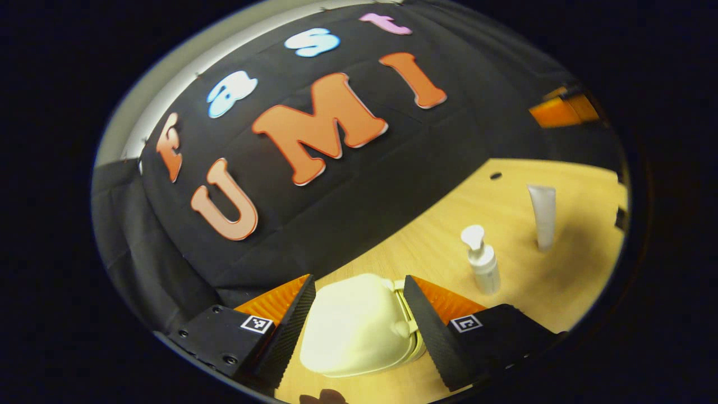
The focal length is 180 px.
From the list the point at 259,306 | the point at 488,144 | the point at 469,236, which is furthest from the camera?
the point at 488,144

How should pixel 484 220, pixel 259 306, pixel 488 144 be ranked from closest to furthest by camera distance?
pixel 259 306, pixel 484 220, pixel 488 144

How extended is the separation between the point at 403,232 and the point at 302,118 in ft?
1.804

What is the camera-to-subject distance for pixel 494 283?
0.206 meters

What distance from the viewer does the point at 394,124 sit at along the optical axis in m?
0.515

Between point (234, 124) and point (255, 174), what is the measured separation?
0.746 feet

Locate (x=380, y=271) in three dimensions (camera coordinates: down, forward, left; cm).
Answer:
(22.1, 50.0, -6.6)

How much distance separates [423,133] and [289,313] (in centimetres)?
62.3

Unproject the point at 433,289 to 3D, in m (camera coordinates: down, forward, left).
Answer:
(0.068, 0.109, -0.055)

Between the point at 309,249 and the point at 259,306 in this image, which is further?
the point at 309,249

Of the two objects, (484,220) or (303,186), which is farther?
(303,186)

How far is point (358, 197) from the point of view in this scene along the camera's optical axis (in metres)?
0.596

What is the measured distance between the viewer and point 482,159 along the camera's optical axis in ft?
1.851

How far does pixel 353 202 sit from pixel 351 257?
0.784 ft

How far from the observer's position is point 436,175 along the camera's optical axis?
1.964ft

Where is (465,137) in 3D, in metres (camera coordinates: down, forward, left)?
(-0.283, 0.527, -0.392)

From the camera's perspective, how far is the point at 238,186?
52.4 cm

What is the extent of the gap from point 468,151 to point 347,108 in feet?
1.519

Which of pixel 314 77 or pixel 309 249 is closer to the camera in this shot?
pixel 314 77

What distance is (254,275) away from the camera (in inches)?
24.34

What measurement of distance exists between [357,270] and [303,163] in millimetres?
436

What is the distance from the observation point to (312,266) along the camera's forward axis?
653 mm

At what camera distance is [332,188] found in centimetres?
57.0
